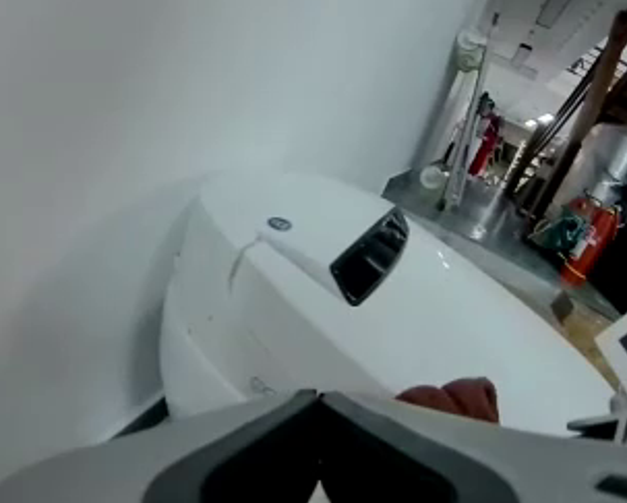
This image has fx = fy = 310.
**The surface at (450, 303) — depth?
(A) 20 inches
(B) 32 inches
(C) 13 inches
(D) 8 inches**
C

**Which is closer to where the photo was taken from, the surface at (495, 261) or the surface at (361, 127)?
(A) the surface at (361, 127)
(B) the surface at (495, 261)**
A

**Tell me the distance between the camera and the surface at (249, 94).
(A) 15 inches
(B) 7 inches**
A

